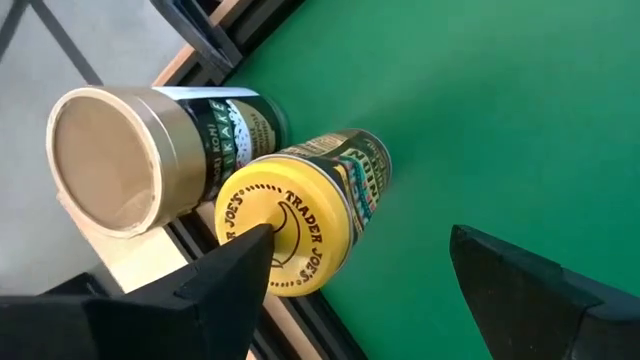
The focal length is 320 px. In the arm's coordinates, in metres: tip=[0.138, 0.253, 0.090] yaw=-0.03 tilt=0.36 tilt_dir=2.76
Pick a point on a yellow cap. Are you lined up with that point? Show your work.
Yellow cap: pixel (290, 225)
Going straight down, the gripper lands at: (352, 239)
Offset right in the image ≈ -0.015 m
Offset up in the image ≈ 0.009 m
Image right, in the arm's axes = (cos(yaw), sin(yaw)) = (cos(-0.03), sin(-0.03)) = (1.000, -0.030)
Image up, in the arm's axes = (-sin(yaw), cos(yaw)) = (0.030, 1.000)
Move = offset right × image right + offset up × image up = -0.015 × (1.000, -0.030) + 0.009 × (0.030, 1.000) = (-0.015, 0.009) m
Goal = tip + move = (0.138, 0.253) + (-0.015, 0.009) = (0.123, 0.262) m
Distance to move = √((-0.015)² + 0.009²) = 0.017 m
Lined up (within 0.02 m)? 0.017 < 0.02, so yes
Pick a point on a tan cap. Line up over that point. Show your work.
Tan cap: pixel (105, 159)
Going straight down, the gripper lands at: (352, 239)
Offset right in the image ≈ -0.086 m
Offset up in the image ≈ 0.025 m
Image right, in the arm's axes = (cos(yaw), sin(yaw)) = (cos(-0.03), sin(-0.03)) = (1.000, -0.030)
Image up, in the arm's axes = (-sin(yaw), cos(yaw)) = (0.030, 1.000)
Move = offset right × image right + offset up × image up = -0.086 × (1.000, -0.030) + 0.025 × (0.030, 1.000) = (-0.085, 0.028) m
Goal = tip + move = (0.138, 0.253) + (-0.085, 0.028) = (0.053, 0.281) m
Distance to move = √((-0.085)² + 0.028²) = 0.089 m
Already lined up (within 0.02 m)? 0.089 ≥ 0.02, so no
